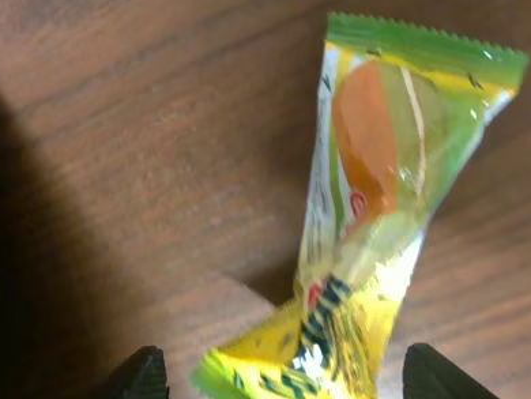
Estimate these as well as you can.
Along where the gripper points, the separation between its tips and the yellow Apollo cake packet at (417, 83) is five centimetres.
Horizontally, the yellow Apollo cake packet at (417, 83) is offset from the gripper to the right.
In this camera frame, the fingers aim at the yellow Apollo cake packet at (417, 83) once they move up.
